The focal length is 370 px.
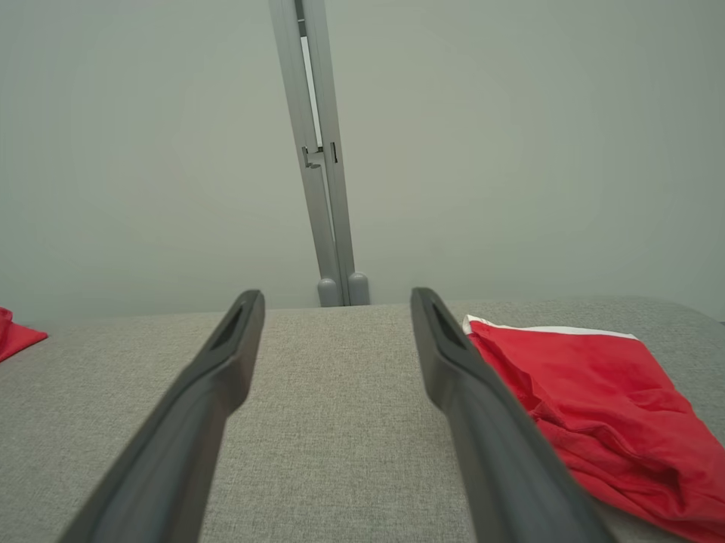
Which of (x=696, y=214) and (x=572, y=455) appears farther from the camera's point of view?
(x=696, y=214)

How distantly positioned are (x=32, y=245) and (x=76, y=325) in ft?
1.140

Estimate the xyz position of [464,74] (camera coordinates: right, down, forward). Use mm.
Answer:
(141, -276, 532)

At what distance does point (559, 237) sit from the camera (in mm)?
648

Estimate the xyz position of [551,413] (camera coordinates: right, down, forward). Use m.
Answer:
(0.102, 0.077, 0.211)

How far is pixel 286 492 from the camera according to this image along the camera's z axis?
0.235 metres

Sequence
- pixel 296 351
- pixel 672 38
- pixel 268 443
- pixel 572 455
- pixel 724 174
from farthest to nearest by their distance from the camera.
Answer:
pixel 724 174 → pixel 672 38 → pixel 296 351 → pixel 268 443 → pixel 572 455

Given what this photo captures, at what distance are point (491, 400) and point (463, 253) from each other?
622mm

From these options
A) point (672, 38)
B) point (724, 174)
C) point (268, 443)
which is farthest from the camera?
point (724, 174)

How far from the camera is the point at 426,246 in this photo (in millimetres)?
671

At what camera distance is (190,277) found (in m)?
0.681

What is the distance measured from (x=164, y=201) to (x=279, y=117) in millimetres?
248

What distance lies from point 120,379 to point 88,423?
0.051 m

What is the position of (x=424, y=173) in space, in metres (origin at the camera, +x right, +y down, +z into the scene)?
(0.099, -0.157, 0.606)

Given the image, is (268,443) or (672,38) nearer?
(268,443)

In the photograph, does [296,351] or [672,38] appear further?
[672,38]

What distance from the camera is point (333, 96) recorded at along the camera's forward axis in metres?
0.548

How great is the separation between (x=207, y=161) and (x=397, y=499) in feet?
1.774

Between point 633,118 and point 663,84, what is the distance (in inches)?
1.94

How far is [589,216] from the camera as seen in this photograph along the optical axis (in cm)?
62.4

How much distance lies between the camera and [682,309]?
390mm

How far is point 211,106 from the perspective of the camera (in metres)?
0.535

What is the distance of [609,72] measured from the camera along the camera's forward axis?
0.512m
